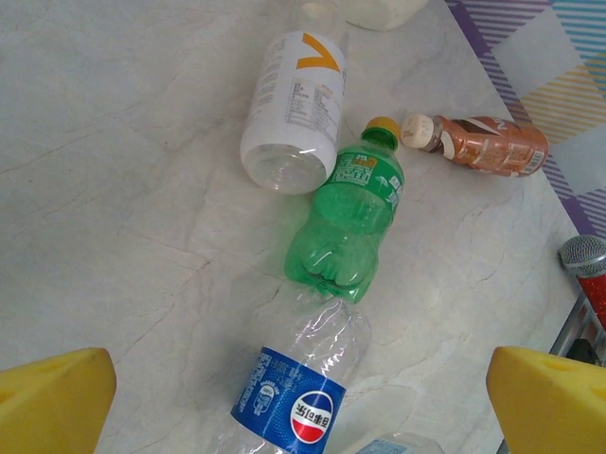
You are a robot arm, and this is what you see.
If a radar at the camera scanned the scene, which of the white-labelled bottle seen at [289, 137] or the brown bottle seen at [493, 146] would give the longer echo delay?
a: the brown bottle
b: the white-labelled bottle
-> a
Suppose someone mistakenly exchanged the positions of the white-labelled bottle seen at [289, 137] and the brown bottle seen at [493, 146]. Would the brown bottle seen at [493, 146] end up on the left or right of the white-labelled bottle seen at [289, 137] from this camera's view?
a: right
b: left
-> b
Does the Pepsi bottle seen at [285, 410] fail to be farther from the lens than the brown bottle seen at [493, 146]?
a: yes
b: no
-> a
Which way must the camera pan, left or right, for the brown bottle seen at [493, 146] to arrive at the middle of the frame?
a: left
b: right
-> b
